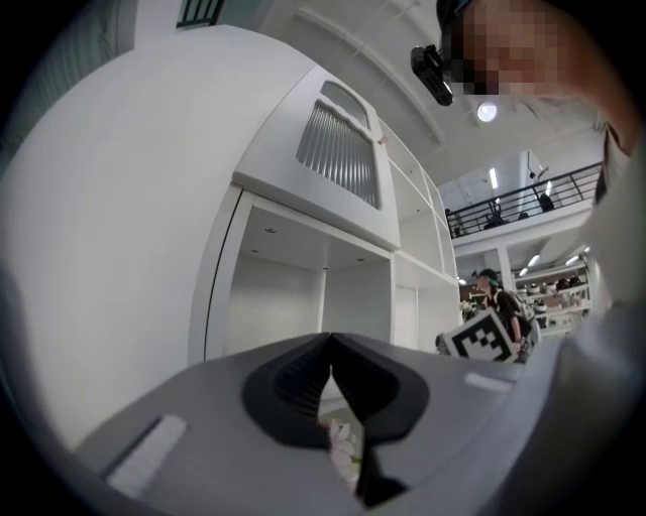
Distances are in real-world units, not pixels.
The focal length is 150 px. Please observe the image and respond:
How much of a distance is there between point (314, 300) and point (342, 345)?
1.159ft

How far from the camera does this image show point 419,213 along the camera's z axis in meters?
0.635

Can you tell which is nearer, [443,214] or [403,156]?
[403,156]

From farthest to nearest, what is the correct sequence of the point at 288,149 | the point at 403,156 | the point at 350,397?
the point at 403,156
the point at 288,149
the point at 350,397

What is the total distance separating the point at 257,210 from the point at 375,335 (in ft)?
0.955

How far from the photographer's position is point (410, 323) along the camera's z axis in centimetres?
75.1

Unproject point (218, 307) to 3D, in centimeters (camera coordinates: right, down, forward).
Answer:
(-9.6, 4.5, 11.6)

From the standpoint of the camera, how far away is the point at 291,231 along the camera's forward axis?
20.7cm

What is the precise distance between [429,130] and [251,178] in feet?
19.639

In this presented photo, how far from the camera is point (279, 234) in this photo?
21.9cm

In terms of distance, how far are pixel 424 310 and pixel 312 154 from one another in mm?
959

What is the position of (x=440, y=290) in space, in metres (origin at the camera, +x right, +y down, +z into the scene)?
(0.652, 0.187, 0.735)

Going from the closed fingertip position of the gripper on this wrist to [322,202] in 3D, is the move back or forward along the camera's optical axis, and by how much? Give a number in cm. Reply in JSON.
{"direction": "forward", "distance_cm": 7.9}

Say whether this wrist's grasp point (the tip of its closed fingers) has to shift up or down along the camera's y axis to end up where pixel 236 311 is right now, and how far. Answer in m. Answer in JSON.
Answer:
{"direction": "down", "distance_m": 0.074}

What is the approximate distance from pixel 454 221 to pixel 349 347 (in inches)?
219.66

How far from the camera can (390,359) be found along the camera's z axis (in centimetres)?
6.5

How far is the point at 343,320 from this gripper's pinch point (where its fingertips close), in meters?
0.265

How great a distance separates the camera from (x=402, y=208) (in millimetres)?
625

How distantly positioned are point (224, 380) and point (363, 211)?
9.91 inches

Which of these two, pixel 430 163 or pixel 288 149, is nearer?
pixel 288 149

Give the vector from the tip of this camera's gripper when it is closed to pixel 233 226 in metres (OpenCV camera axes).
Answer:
(-0.100, -0.085, 0.027)

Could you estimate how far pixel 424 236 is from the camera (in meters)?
0.607

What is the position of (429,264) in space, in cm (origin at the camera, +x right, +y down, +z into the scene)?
(43.3, 2.8, 56.4)

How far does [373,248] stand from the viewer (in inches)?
10.28

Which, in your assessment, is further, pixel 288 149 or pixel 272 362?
pixel 288 149

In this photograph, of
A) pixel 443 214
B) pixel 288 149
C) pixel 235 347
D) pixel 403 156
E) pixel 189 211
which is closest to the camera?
pixel 288 149

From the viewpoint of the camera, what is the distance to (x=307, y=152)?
0.653 feet
